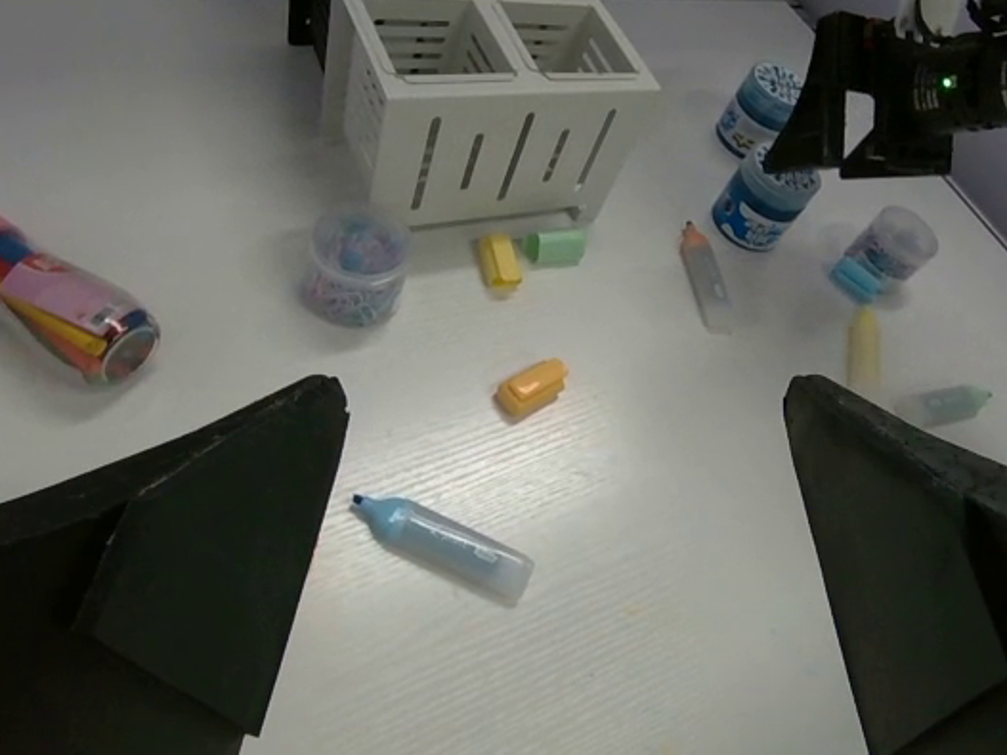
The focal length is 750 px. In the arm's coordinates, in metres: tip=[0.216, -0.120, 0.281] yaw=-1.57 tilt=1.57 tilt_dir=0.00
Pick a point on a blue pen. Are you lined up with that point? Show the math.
Blue pen: pixel (406, 526)
Spot straight below the gripper: (387, 687)
Gap right in the image ≈ -0.003 m
Gap up in the image ≈ 0.075 m
Image right, in the arm's axes = (cos(yaw), sin(yaw)) = (cos(-1.57), sin(-1.57)) = (0.001, -1.000)
Image up, in the arm's axes = (-sin(yaw), cos(yaw)) = (1.000, 0.001)
Move = gap right · image right + gap up · image up = -0.003 · (0.001, -1.000) + 0.075 · (1.000, 0.001) = (0.075, 0.003) m
Goal = tip + move = (0.216, -0.120) + (0.075, 0.003) = (0.291, -0.117) m
Distance to move = √(0.075² + 0.003²) = 0.075 m
Lined up (within 0.02 m)? 0.075 ≥ 0.02, so no
